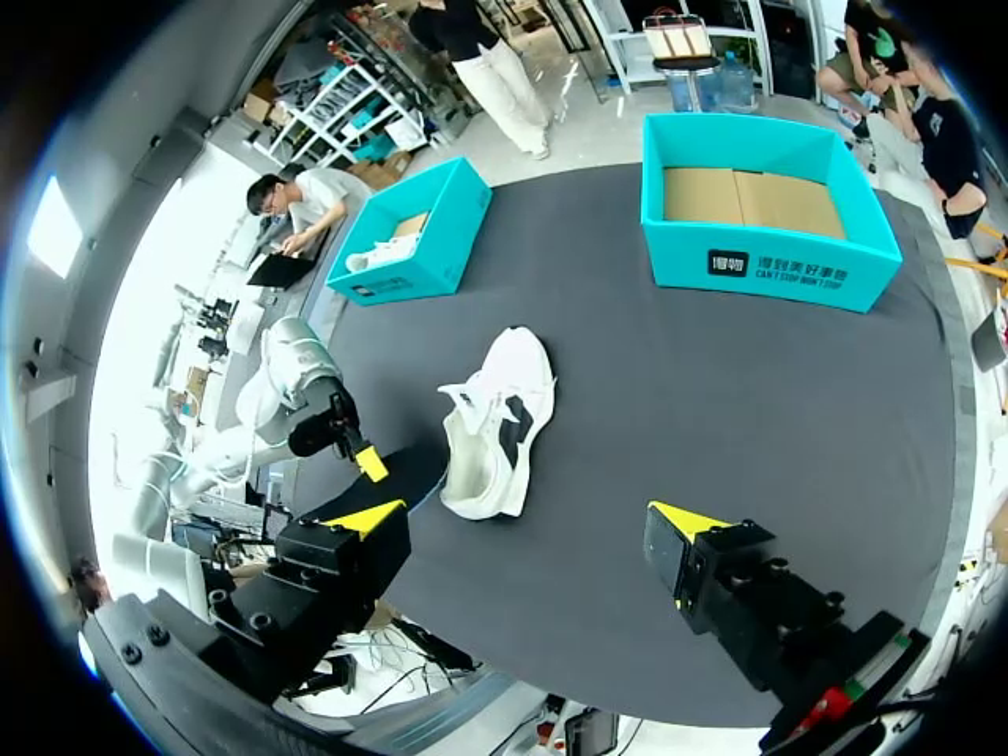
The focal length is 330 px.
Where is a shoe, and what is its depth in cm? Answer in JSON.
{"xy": [501, 413], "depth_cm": 42.9}
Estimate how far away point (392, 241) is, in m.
0.677
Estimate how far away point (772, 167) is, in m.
0.389
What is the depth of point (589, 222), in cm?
55.7
